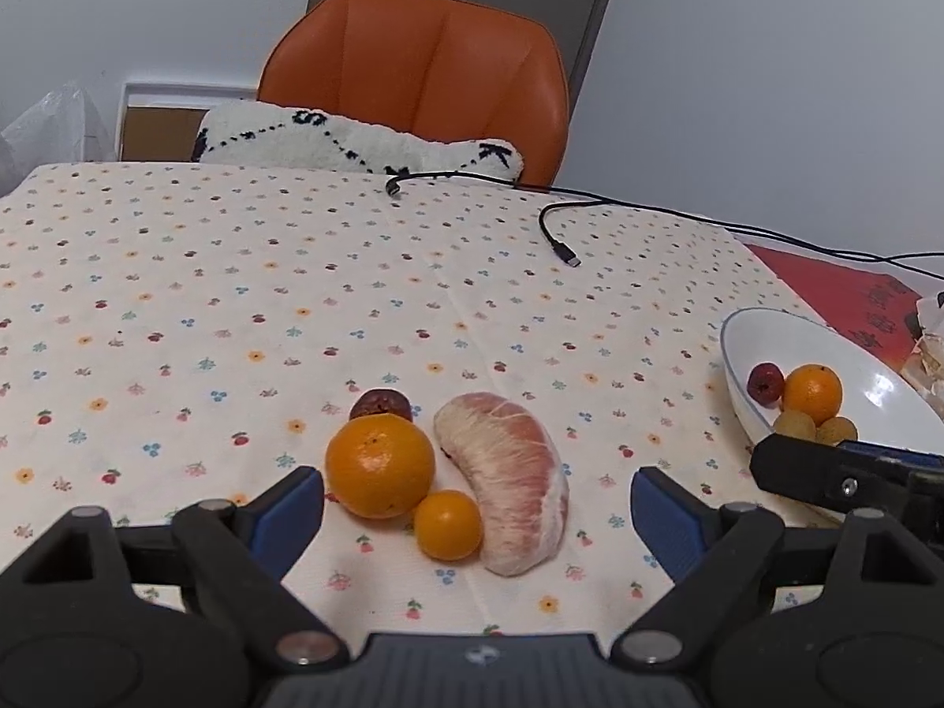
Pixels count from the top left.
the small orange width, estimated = 24 mm
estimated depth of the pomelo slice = 222 mm
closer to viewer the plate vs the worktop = The worktop
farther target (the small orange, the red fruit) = The red fruit
